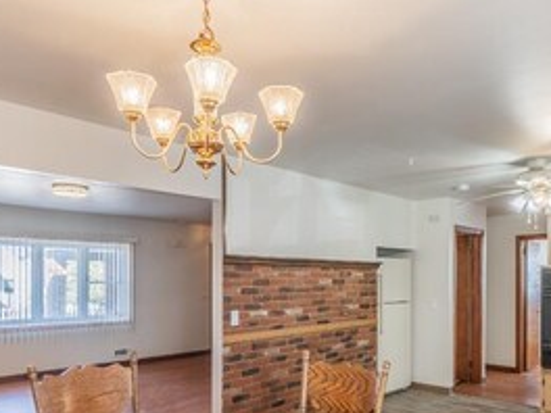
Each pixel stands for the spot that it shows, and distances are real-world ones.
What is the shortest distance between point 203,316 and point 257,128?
5.22 meters

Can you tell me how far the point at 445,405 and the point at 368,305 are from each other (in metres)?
1.37

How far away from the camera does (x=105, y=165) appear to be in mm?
3372

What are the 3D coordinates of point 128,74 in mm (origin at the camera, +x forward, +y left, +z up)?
(1781, 484, 416)

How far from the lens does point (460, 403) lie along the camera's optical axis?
17.0ft

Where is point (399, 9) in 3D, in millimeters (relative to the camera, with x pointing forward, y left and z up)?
(2000, -463, 699)

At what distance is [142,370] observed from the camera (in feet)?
22.8

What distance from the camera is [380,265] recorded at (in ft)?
19.1

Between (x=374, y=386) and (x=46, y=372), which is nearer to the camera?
(x=374, y=386)

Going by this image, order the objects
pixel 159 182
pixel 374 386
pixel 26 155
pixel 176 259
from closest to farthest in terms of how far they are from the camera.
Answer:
1. pixel 374 386
2. pixel 26 155
3. pixel 159 182
4. pixel 176 259

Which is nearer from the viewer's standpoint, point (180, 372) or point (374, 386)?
point (374, 386)

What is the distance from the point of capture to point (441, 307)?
19.2ft

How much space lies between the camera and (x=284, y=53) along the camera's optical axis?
2.36 metres

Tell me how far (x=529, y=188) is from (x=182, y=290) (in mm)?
5473

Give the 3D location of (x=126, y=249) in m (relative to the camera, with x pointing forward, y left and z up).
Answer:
(7.44, 2.18, -0.70)

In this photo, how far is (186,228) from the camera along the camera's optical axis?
26.7ft

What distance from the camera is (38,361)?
21.1 ft

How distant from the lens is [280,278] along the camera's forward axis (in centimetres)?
440

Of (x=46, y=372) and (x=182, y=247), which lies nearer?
(x=46, y=372)

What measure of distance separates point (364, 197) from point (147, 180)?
2.66m

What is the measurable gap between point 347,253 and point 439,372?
6.66ft

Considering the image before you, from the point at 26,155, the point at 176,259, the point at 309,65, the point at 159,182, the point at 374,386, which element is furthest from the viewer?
the point at 176,259

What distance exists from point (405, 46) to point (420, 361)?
15.3 feet
